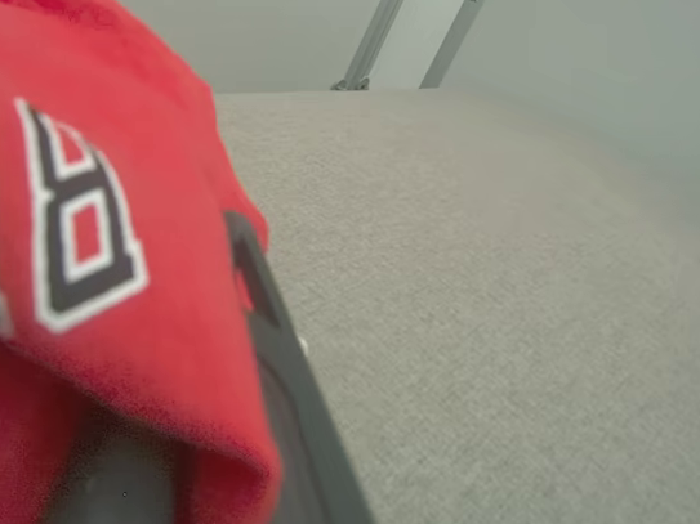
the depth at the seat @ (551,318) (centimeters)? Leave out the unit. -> 34.3
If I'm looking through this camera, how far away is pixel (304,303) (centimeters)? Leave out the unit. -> 26.6
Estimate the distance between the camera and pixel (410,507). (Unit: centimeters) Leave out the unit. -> 20.9
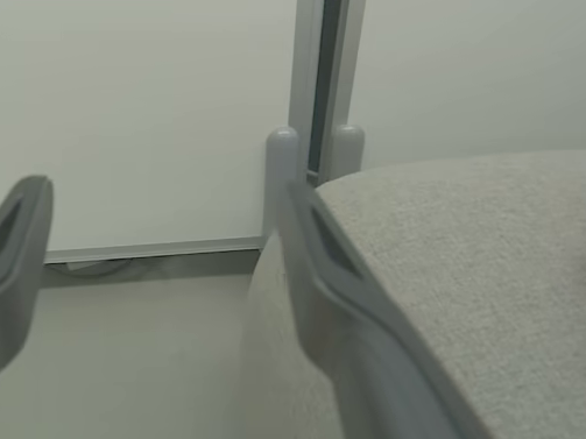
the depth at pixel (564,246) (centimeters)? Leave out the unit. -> 33.0
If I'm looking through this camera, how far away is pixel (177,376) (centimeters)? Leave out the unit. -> 68.4
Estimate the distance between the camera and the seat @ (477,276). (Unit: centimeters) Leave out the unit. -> 31.3
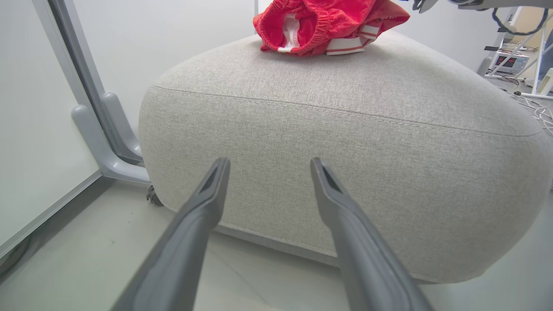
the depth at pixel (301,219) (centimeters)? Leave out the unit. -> 28.8
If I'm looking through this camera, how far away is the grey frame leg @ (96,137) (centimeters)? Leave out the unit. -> 49.2
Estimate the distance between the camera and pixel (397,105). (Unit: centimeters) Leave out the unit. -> 22.6
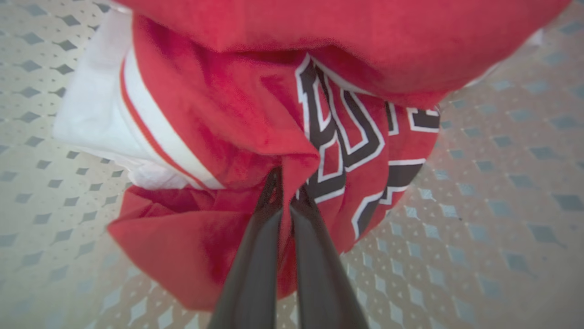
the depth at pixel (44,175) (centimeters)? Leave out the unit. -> 11.2
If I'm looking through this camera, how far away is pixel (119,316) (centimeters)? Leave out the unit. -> 9.0
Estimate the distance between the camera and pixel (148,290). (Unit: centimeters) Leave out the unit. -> 10.3
